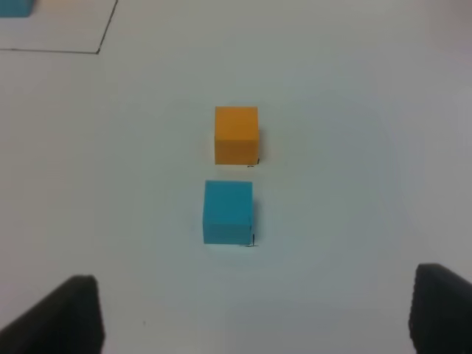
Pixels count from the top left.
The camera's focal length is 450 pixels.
[INFO] fingertips → the matte orange cube seen at [237, 134] (m): 0.30
[INFO] fingertips to the matte light-blue cube seen at [228, 212] (m): 0.25
